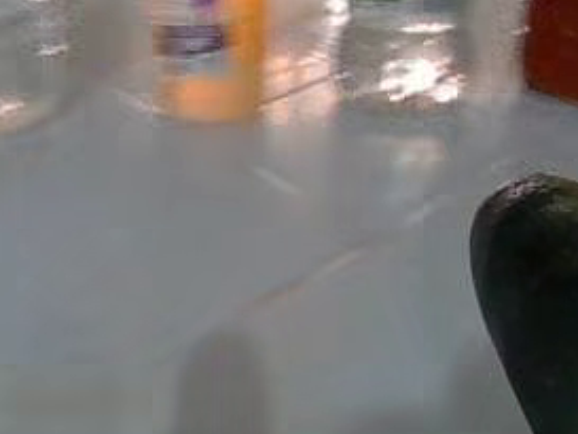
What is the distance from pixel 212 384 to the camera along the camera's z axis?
21.3cm

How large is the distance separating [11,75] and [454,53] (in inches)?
7.66

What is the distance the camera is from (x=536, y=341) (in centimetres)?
8.9

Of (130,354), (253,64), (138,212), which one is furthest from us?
(253,64)

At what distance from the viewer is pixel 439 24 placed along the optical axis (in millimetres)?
369

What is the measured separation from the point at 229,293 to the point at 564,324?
0.168 meters

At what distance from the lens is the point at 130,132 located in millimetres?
348

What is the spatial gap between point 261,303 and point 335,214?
60 millimetres

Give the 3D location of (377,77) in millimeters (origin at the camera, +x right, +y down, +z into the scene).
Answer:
(36, -59, 374)

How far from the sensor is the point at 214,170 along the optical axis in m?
0.318

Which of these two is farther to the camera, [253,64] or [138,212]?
[253,64]

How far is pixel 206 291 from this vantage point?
0.809 ft

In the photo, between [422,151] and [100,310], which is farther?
[422,151]

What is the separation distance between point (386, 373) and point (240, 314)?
0.140 feet

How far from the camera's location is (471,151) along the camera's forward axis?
1.097 feet

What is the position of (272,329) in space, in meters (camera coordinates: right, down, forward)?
(-0.005, 0.030, 0.231)

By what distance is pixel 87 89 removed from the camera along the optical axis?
1.275 ft

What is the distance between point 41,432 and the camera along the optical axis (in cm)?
19.7

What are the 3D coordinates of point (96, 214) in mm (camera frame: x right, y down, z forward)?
(-66, -1, 291)

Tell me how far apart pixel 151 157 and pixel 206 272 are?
0.288ft

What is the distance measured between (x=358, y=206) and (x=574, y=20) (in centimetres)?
14.6

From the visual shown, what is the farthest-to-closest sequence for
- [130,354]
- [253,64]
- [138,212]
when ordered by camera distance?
[253,64]
[138,212]
[130,354]
